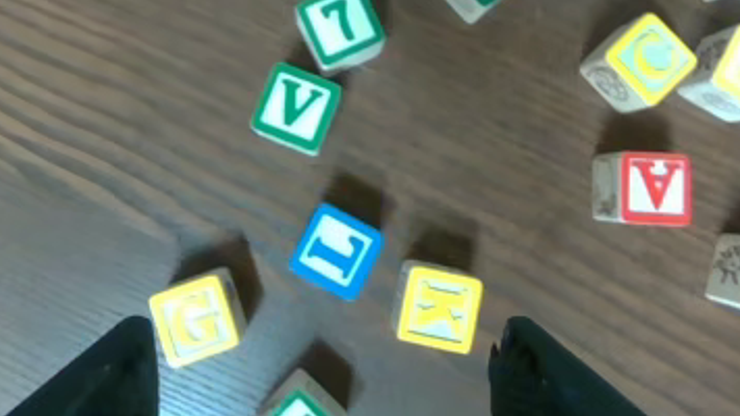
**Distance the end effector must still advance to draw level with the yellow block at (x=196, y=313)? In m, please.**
0.138 m

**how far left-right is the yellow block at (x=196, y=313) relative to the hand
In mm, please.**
49 mm to the left

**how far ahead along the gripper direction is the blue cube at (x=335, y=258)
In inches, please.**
5.9 in

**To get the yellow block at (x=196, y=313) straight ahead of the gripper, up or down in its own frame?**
down

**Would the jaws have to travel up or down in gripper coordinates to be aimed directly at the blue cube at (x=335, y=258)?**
down

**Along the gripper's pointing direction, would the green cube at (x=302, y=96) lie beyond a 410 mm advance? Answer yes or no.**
no

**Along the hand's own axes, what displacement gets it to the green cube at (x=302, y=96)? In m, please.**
0.007 m to the left, 0.044 m down, 0.185 m forward

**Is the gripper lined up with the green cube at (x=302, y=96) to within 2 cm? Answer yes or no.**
no

